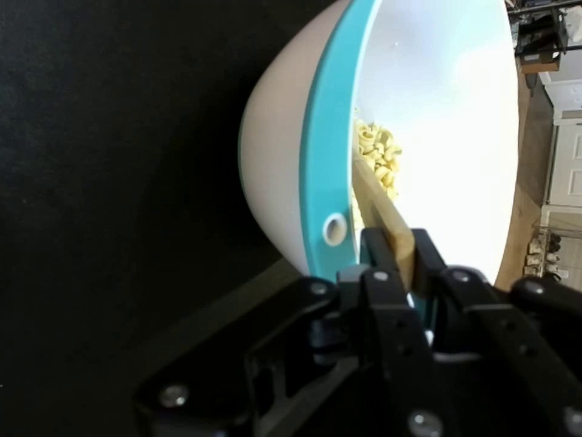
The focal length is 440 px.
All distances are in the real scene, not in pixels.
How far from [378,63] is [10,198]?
299mm

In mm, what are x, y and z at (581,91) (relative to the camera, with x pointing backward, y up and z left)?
(-3087, 916, -2090)

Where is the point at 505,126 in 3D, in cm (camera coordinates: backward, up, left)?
(-40.4, 8.6, -20.0)

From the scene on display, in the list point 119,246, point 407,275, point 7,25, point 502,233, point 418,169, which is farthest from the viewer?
point 418,169

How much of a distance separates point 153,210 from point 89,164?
0.164 ft

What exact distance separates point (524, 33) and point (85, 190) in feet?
9.311

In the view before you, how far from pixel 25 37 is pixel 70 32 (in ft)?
0.077

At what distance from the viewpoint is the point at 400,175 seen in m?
0.444

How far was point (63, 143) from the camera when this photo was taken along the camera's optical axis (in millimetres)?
256

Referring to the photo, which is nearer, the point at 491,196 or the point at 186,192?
the point at 186,192

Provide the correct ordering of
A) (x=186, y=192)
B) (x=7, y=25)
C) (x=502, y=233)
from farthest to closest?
(x=502, y=233)
(x=186, y=192)
(x=7, y=25)

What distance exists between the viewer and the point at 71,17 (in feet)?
0.834

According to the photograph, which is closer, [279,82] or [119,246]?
[279,82]

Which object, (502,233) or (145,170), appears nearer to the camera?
(145,170)

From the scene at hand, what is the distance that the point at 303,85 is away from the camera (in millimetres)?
216

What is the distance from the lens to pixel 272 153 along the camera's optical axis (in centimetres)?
24.4

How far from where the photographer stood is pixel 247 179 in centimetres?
29.5

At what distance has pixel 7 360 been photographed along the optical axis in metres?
0.243

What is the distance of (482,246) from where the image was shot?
0.400 m

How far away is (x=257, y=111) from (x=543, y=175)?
3.798 metres

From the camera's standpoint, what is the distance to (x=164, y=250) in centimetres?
30.9

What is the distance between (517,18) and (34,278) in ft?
9.166

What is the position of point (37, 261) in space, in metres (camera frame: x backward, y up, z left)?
(-0.250, -0.024, 0.137)
